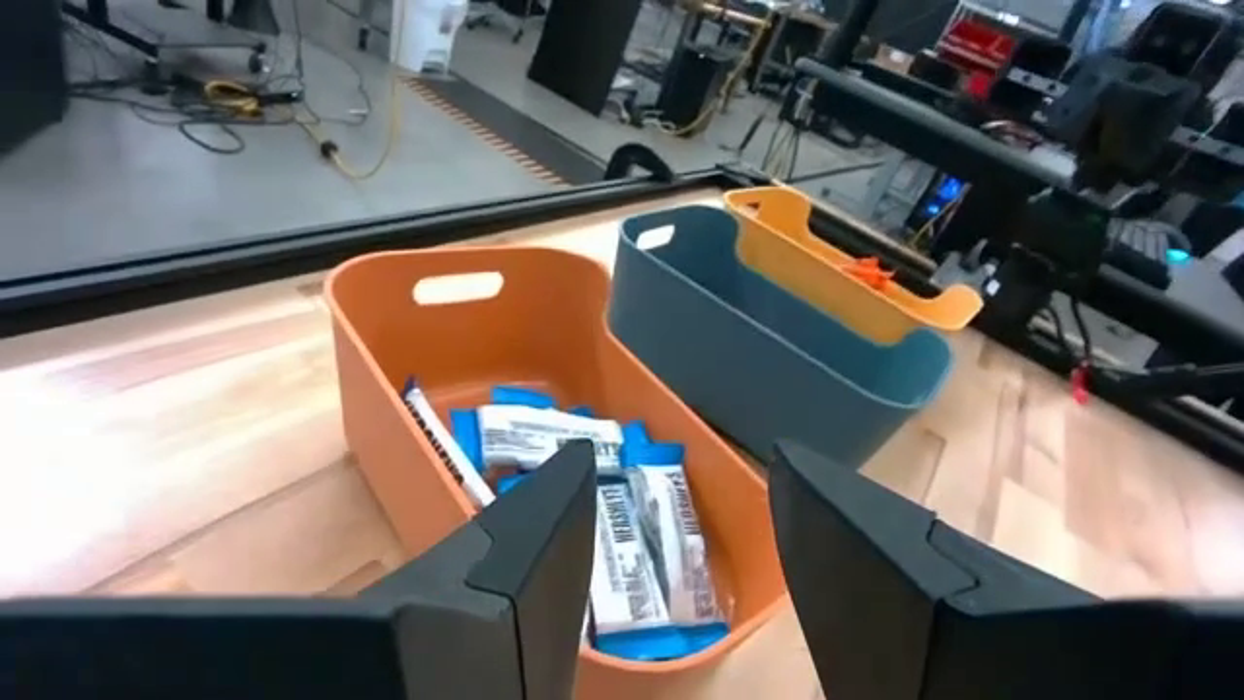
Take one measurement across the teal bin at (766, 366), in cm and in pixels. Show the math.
True size ≈ 17.7 cm
Opposite edges: (616, 262), (899, 425)
Size in the image = √((899 − 616)² + (425 − 262)²) = 327 px
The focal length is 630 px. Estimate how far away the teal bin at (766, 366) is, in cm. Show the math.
Depth = focal length × true size ÷ size in the image = 630 × 17.7 ÷ 327 = 34.1 cm
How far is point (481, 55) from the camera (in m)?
4.68
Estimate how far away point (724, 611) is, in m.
0.27
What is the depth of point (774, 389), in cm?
33.6
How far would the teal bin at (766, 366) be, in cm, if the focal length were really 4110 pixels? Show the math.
Depth = focal length × true size ÷ size in the image = 4110 × 17.7 ÷ 327 = 222.5 cm
